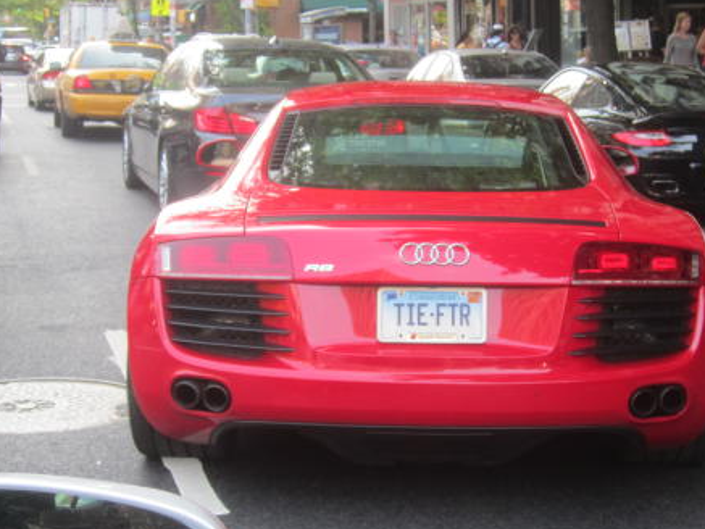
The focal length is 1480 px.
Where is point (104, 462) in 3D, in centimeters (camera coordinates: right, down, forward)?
(-91, 72, 542)

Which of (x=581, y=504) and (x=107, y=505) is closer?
(x=107, y=505)

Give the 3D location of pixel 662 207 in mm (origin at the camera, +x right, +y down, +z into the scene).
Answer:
(1075, -199, 5098)

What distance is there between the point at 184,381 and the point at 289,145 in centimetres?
120

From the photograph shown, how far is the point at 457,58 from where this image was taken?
58.9ft

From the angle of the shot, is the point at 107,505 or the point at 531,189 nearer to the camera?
the point at 107,505

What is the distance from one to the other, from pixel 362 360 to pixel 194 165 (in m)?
7.33

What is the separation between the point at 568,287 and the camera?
14.9 feet

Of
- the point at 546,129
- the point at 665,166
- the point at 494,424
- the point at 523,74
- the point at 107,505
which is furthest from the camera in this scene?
the point at 523,74

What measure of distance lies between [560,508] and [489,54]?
13790 millimetres

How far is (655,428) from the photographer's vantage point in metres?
4.67

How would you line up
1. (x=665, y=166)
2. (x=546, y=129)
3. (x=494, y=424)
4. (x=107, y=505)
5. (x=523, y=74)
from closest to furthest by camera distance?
1. (x=107, y=505)
2. (x=494, y=424)
3. (x=546, y=129)
4. (x=665, y=166)
5. (x=523, y=74)

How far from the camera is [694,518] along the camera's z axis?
4.72 m

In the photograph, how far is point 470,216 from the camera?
4.68 metres

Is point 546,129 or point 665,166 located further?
point 665,166

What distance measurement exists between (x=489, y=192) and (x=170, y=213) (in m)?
1.09

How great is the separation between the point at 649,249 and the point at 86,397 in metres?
2.84

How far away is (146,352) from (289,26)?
71.5 m

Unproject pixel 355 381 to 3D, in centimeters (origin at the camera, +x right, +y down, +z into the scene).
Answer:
(1, 35, 447)

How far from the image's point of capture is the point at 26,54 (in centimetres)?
7150

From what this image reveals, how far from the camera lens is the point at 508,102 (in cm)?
576

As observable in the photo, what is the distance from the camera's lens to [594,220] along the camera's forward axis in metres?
4.76

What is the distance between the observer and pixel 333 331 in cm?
455
